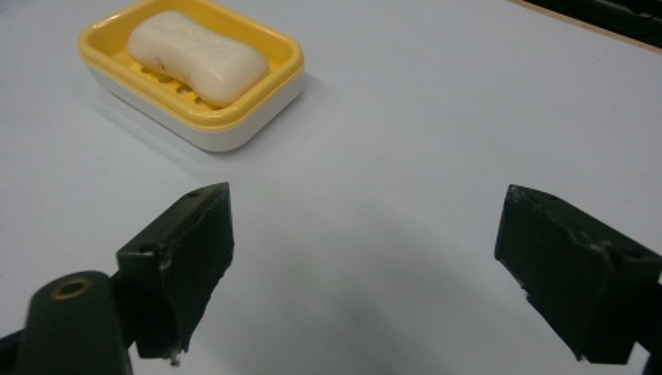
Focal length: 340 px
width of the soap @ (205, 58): 0.039 metres.
